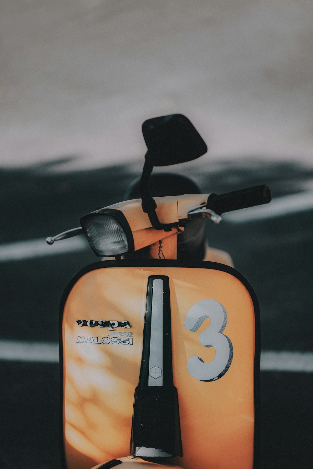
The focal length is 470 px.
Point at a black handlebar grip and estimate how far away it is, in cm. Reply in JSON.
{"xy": [238, 199], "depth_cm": 91.5}
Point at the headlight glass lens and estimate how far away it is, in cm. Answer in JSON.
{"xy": [106, 235], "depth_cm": 95.3}
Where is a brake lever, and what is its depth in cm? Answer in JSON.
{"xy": [65, 235], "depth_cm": 110.5}
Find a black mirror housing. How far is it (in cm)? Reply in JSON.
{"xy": [171, 140], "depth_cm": 90.6}
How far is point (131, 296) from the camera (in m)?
1.028
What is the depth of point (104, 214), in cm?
92.3
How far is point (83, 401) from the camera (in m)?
1.021
